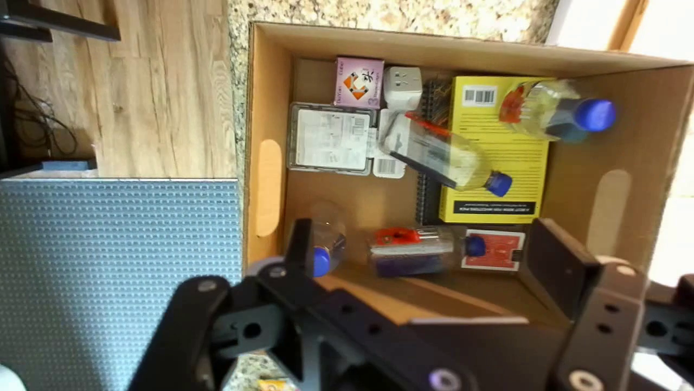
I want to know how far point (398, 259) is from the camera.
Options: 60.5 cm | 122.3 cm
60.5 cm
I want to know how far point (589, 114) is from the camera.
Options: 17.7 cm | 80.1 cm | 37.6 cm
37.6 cm
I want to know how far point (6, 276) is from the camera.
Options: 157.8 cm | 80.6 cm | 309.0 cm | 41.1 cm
157.8 cm
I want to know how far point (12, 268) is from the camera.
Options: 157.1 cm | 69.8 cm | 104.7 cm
157.1 cm
